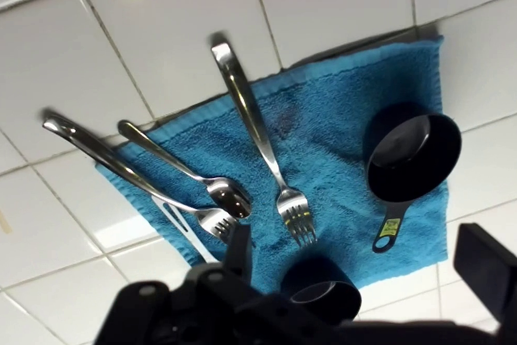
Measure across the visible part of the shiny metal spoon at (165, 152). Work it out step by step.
Real size ~ 13.4 cm
Edge pixels: (119, 122), (250, 209)
Apparent size = sqrt((250 - 119)**2 + (209 - 122)**2) = 157 px
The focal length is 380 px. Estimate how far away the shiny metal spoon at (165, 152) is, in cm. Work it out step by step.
Depth = focal length * real size / apparent size = 380 * 13.4 / 157 = 32.4 cm
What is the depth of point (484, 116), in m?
0.357
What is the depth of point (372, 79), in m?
0.316
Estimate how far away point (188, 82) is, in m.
0.298
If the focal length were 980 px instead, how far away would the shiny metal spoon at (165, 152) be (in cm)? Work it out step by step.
Depth = focal length * real size / apparent size = 980 * 13.4 / 157 = 83.6 cm
